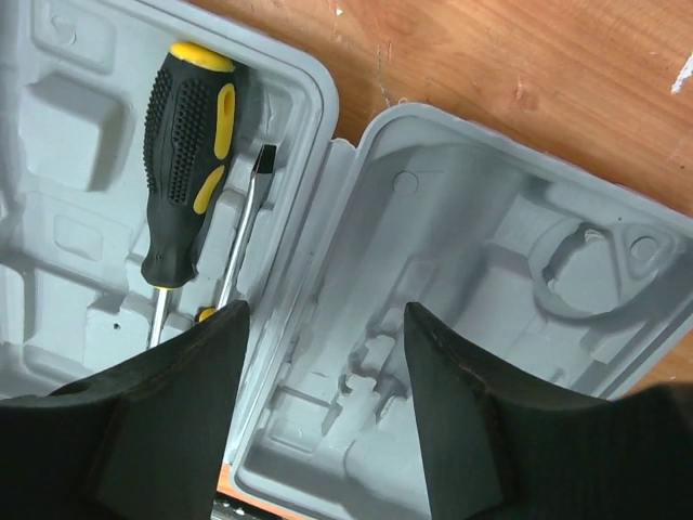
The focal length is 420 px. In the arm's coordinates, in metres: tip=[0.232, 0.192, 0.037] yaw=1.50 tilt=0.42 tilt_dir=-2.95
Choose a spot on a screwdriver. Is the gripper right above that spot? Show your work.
Screwdriver: at (191, 111)
Going straight down, the gripper lands at: (329, 296)
Gap right in the picture ≈ -0.037 m
Gap up in the picture ≈ 0.069 m
Picture right, in the arm's axes = (cos(yaw), sin(yaw)) = (cos(1.50), sin(1.50)) = (0.071, 0.997)
Picture up, in the arm's axes = (-sin(yaw), cos(yaw)) = (-0.997, 0.071)
Move = gap right × picture right + gap up × picture up = -0.037 × (0.071, 0.997) + 0.069 × (-0.997, 0.071) = (-0.071, -0.032) m
Target = tip + move = (0.232, 0.192) + (-0.071, -0.032) = (0.161, 0.160) m
Distance to move = √((-0.071)² + (-0.032)²) = 0.078 m
Lined up (within 0.02 m)? 0.078 ≥ 0.02, so no
